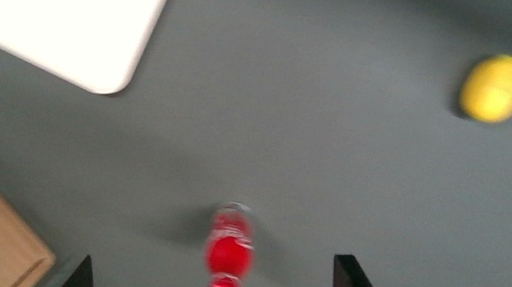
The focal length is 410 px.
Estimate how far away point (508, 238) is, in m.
0.577
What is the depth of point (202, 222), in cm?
58.2
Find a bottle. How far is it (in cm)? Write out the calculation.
Pixel: (230, 241)
Endpoints: (205, 256), (252, 256)
Apparent size = 252 - 205 = 47 px
Real size ≈ 5.3 cm
Depth = focal length * real size / apparent size = 410 * 5.3 / 47 = 46.2 cm
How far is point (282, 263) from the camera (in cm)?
59.1
